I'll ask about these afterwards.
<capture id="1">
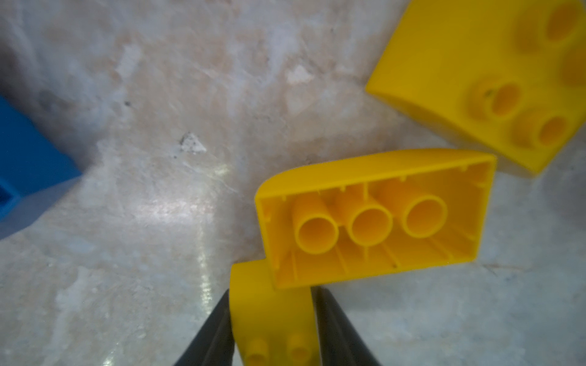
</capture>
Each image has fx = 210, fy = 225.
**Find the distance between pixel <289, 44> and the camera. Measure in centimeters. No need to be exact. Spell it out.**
six centimetres

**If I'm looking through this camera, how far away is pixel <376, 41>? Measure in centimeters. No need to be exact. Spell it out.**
six centimetres

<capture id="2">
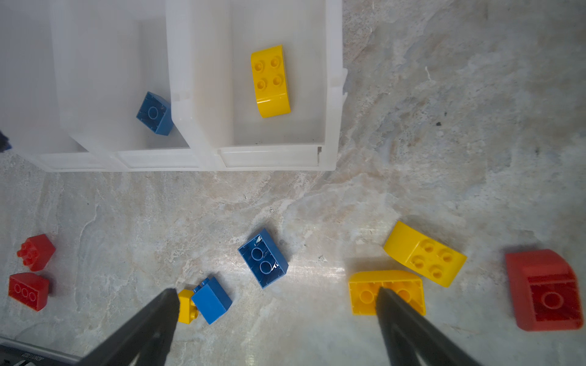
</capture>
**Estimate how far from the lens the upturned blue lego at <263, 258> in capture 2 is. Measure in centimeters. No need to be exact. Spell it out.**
twenty-two centimetres

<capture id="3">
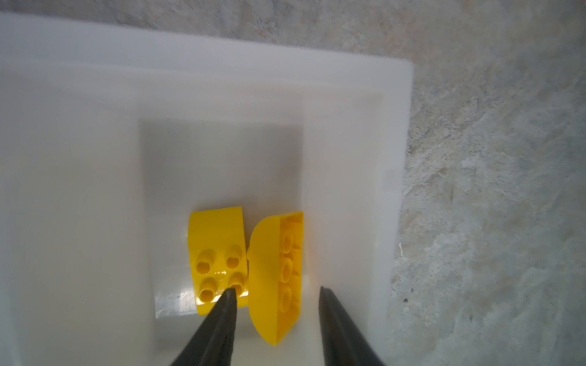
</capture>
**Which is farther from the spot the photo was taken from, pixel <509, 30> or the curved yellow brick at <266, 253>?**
pixel <509, 30>

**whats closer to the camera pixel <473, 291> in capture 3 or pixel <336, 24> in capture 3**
pixel <336, 24> in capture 3

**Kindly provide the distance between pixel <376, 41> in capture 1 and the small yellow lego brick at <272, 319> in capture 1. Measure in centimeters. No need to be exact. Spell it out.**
nine centimetres

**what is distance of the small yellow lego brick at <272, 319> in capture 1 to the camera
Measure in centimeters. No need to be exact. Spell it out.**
eight centimetres

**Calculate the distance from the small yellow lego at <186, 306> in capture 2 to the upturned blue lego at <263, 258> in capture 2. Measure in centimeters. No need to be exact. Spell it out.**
twelve centimetres

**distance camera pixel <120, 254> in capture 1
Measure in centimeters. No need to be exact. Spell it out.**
nine centimetres

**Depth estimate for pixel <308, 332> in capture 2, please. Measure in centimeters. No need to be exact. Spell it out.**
twenty-three centimetres

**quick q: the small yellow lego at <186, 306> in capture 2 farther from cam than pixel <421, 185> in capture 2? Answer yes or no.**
yes

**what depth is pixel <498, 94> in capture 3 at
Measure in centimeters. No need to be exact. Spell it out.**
sixteen centimetres

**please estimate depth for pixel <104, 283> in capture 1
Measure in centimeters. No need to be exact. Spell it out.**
nine centimetres

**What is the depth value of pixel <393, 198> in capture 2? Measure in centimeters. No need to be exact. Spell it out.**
twenty centimetres

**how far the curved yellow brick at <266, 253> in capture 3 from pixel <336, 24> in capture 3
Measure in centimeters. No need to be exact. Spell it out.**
fourteen centimetres

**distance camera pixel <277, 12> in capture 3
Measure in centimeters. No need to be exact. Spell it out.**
thirteen centimetres

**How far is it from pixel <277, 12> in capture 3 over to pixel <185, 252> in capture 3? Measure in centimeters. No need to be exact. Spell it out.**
fifteen centimetres

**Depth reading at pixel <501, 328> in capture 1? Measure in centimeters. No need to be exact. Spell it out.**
eleven centimetres

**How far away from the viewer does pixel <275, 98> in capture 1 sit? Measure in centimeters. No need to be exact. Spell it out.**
seven centimetres

